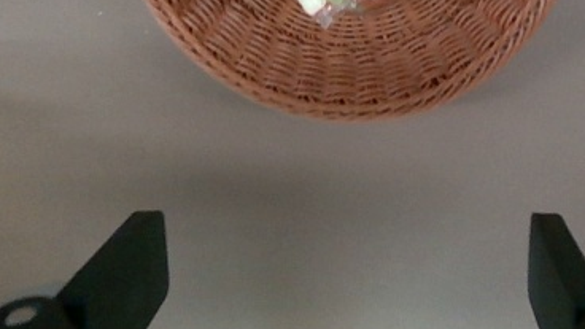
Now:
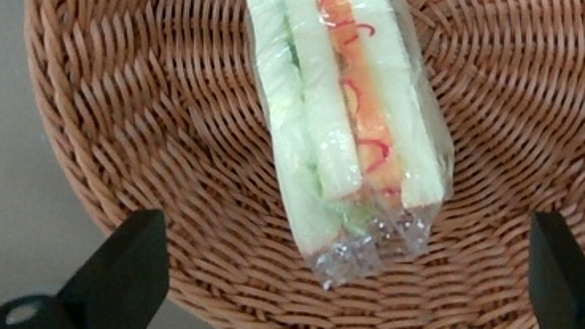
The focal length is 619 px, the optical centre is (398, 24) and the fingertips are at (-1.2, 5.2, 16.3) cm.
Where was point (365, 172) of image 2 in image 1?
out of view
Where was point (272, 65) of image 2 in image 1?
out of view
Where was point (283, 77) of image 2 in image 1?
out of view
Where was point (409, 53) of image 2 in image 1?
out of view
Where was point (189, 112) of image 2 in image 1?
out of view
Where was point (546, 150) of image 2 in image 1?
out of view
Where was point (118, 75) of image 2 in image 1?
out of view
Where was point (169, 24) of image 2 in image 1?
out of view
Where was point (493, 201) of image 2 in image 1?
[446, 0]
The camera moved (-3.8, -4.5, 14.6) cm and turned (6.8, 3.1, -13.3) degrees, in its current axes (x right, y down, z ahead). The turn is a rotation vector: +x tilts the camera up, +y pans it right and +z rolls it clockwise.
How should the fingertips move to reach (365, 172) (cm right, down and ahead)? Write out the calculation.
Match in image 1: out of view, so can't triangulate
Depth by eye ~ 18.2 cm
Right of the camera = (x - centre x) * depth / focal length = (365 - 398) * 18.2 / 619 = -1.0 cm
Down from the camera = (y - centre y) * depth / focal length = (172 - 24) * 18.2 / 619 = 4.4 cm
Offset = (right, down, depth) - fingertips = (-1.0, 4.4, 18.2) - (-1.2, 5.2, 16.3) = (0.2, -0.8, 1.9) cm
Would closing now pinch that exact spot? no
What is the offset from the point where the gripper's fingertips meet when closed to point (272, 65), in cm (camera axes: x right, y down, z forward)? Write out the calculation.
Match in image 1: out of view, so can't triangulate
Depth by eye ~ 20.7 cm
Right of the camera = (x - centre x) * depth / focal length = (272 - 398) * 20.7 / 619 = -4.2 cm
Down from the camera = (y - centre y) * depth / focal length = (65 - 24) * 20.7 / 619 = 1.4 cm
Offset = (right, down, depth) - fingertips = (-4.2, 1.4, 20.7) - (-1.2, 5.2, 16.3) = (-3.0, -3.8, 4.4) cm
Would closing now pinch that exact spot? no
